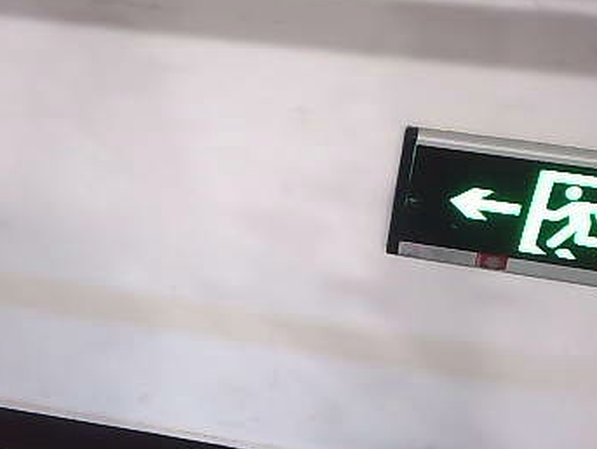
Operator: How far does the surface at <409, 395> lie from the point of view of this shot?
(A) 1.049 meters
(B) 1.555 meters
Robot: A
Operator: What is the distance between the camera and the surface at <143, 289>?
(A) 2.142 meters
(B) 0.996 meters
Robot: B
Operator: Distance of the surface at <420, 267> from the lens?
(A) 4.995 meters
(B) 0.912 meters
(C) 2.833 meters
(D) 1.607 meters
Robot: B
Operator: Find the distance between the surface at <409, 395> and the surface at <420, 267>.
(A) 0.224 meters
(B) 0.324 meters
Robot: A
